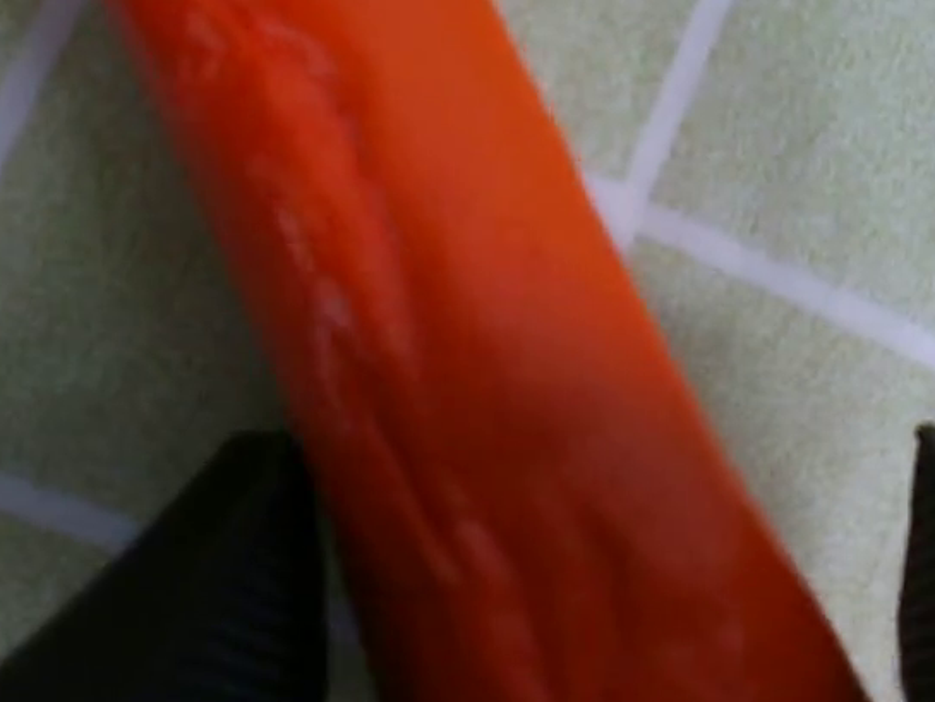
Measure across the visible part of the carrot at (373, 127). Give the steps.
Real size ≈ 2.4 cm
Edge pixels: (207, 215), (517, 51)
Apparent size = √((517 - 207)² + (215 - 51)²) = 351 px
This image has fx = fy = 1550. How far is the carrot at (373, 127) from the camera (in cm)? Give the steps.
Distance from the camera = focal length · real size / apparent size = 1550 · 2.4 / 351 = 10.6 cm
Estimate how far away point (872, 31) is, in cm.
13.5
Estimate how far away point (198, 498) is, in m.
0.103
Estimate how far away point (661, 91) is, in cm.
13.0
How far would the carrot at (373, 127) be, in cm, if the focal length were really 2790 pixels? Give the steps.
Distance from the camera = focal length · real size / apparent size = 2790 · 2.4 / 351 = 19.1 cm
